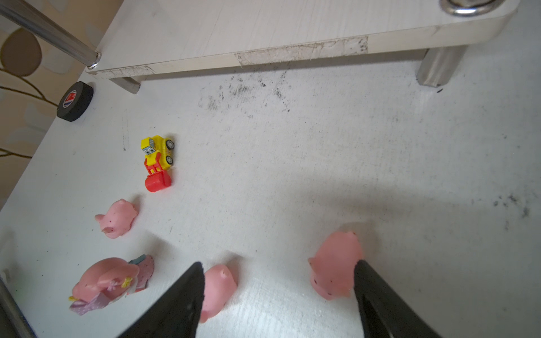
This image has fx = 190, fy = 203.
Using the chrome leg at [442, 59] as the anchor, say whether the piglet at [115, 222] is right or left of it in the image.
Left

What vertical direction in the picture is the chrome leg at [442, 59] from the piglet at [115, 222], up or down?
Up

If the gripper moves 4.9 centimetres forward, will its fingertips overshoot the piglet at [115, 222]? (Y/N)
N

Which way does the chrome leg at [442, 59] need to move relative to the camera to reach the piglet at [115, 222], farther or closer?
Farther

